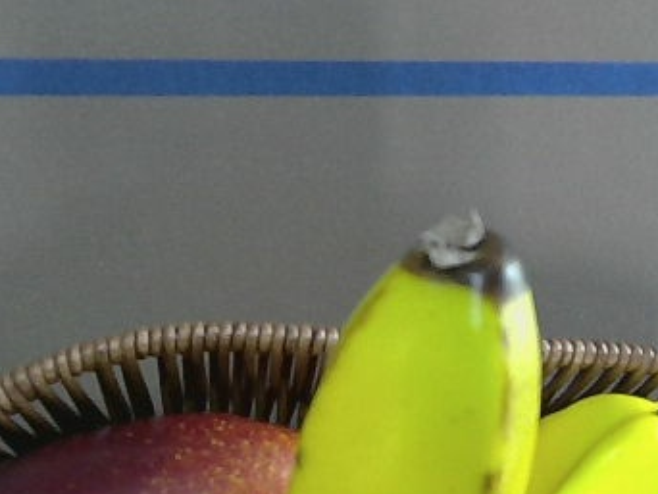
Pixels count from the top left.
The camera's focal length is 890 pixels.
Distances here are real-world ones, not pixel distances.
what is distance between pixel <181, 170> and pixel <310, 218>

4.0 cm

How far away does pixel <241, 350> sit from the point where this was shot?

21.3 cm

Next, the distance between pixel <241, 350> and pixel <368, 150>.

8.1 cm

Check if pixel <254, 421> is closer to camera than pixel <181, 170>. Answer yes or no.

yes

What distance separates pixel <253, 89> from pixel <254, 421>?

9.9 cm

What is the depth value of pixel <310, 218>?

26.1 cm

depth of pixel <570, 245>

27.8 cm

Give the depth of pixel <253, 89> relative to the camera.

25.9 cm

